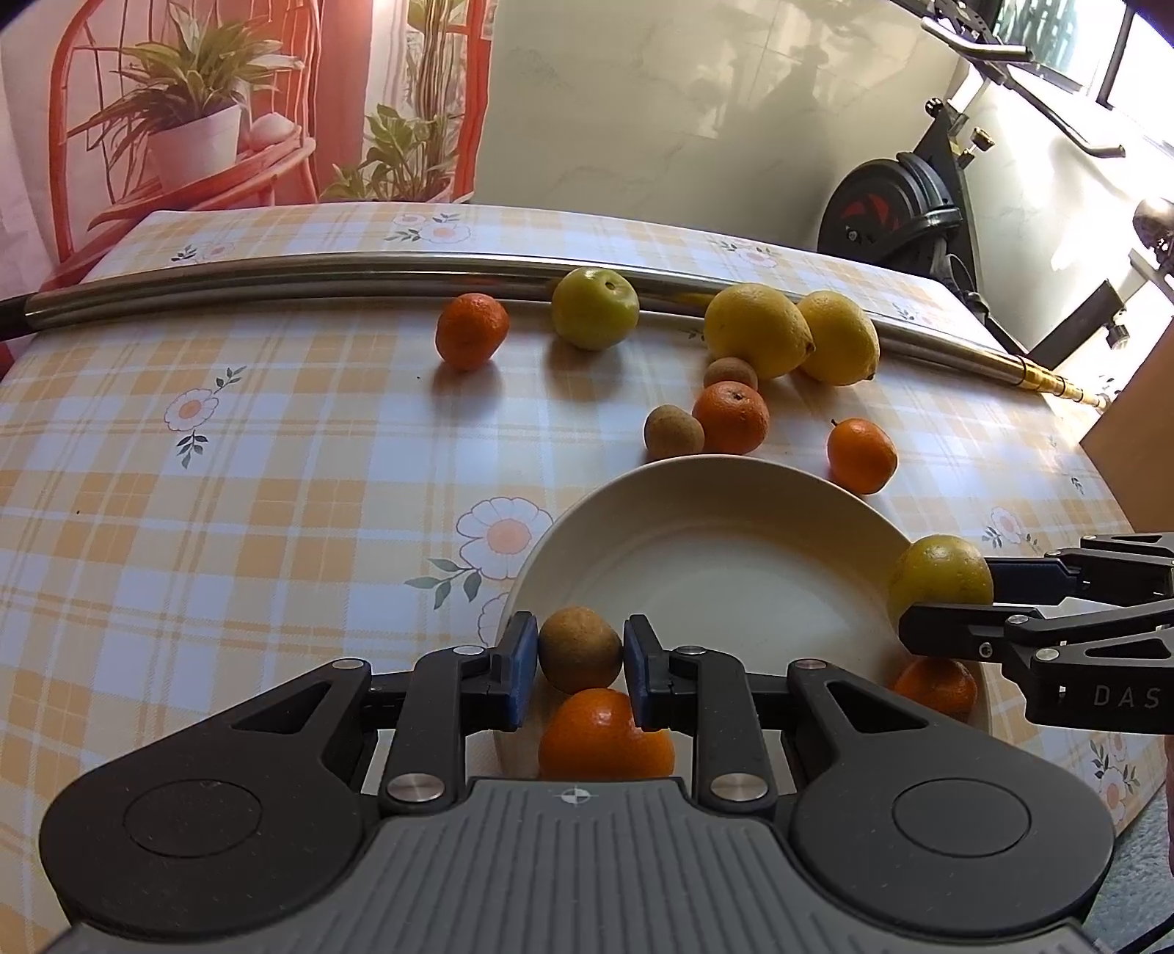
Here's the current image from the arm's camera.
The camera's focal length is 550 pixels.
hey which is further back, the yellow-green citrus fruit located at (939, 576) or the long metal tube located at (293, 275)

the long metal tube

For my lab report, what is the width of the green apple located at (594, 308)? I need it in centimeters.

about 4.7 cm

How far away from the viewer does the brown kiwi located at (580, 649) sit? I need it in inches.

about 5.6 in

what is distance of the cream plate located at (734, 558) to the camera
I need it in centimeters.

about 22.2 cm

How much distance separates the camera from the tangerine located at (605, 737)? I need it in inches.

about 5.0 in

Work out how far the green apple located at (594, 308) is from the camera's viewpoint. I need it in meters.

about 0.272 m

